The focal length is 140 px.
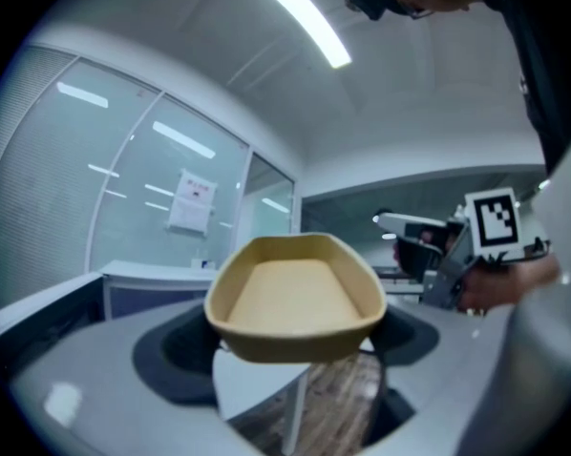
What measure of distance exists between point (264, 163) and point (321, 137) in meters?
1.376

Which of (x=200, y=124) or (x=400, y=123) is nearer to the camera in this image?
(x=200, y=124)

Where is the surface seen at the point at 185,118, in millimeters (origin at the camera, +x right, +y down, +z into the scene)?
(-921, -992, 985)

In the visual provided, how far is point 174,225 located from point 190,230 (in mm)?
132

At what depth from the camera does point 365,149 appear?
1.756 metres

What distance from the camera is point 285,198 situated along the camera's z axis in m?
2.098

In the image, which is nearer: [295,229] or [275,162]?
[275,162]

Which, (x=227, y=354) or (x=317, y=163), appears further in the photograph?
(x=317, y=163)

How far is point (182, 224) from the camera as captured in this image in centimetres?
99.7

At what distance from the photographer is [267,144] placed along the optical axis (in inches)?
70.54

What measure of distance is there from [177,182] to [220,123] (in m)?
0.785

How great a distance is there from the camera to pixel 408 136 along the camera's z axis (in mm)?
1359

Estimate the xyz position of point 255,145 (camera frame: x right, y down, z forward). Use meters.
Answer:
(-0.374, -1.008, 1.609)

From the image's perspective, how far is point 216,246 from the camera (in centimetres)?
119.8

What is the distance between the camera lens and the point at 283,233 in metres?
2.009

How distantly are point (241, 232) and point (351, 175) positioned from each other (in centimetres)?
162.3

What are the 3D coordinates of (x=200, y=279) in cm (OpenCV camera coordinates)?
(-25.4, 15.2, 38.8)

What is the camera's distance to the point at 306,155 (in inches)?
98.30

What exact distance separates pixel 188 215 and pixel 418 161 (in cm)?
247.1

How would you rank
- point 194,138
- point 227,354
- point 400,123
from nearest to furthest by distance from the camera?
point 227,354 → point 194,138 → point 400,123

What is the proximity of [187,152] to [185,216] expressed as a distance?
55.5cm

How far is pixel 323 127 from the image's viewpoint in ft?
7.775

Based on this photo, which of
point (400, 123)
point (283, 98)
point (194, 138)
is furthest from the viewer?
point (283, 98)
